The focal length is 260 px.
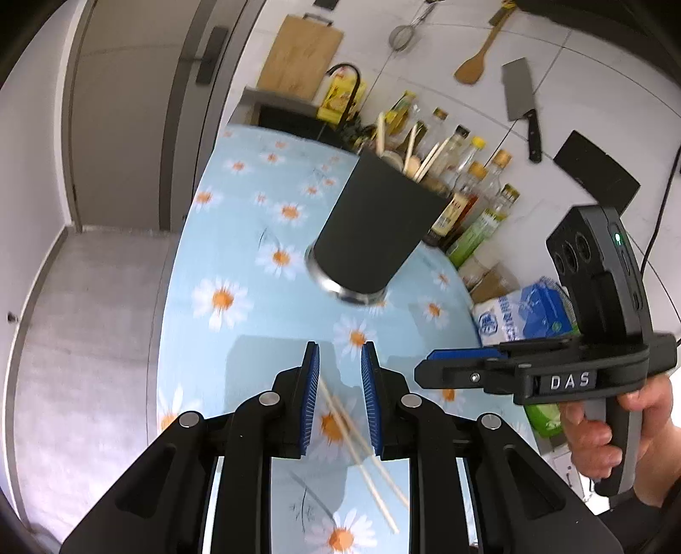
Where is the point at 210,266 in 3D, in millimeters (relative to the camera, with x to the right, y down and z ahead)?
(-142, -20, 260)

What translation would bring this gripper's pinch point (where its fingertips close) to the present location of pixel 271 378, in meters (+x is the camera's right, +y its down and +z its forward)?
(-0.061, 0.046, 0.083)

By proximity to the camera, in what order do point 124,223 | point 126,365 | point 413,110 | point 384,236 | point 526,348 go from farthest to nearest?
point 124,223 → point 126,365 → point 413,110 → point 384,236 → point 526,348

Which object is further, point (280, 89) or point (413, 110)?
point (280, 89)

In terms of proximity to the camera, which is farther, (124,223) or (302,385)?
(124,223)

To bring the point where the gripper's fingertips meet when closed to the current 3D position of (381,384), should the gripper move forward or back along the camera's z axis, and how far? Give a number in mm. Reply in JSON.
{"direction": "back", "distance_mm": 42}

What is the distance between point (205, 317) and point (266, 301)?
67 millimetres

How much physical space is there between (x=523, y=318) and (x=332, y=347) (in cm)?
31.8

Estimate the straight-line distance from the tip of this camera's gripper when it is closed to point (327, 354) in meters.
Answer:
0.13

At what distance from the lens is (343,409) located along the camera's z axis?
221mm

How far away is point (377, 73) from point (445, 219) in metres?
0.93

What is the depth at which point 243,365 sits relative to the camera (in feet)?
0.69

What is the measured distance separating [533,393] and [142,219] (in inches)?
66.25

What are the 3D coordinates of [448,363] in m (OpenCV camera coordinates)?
(0.063, 0.046, 0.143)

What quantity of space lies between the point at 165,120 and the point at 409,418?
135.5 centimetres

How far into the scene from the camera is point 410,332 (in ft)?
1.07

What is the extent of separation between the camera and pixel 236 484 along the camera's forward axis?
0.149ft

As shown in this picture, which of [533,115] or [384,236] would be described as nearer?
[384,236]

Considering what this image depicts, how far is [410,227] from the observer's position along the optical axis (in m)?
0.25

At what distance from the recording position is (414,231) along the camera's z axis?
0.846ft

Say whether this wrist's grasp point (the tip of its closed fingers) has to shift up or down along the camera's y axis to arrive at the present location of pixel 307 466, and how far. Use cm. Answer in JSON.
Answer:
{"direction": "down", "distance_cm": 10.9}

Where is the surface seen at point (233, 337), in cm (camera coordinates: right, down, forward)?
(-9.8, 4.7, 22.2)

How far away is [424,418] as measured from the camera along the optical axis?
69 mm

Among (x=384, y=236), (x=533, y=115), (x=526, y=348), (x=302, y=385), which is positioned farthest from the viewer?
(x=533, y=115)

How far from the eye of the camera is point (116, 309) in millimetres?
899

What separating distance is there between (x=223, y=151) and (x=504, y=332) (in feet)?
2.03

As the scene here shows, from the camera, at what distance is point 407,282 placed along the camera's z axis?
1.297ft
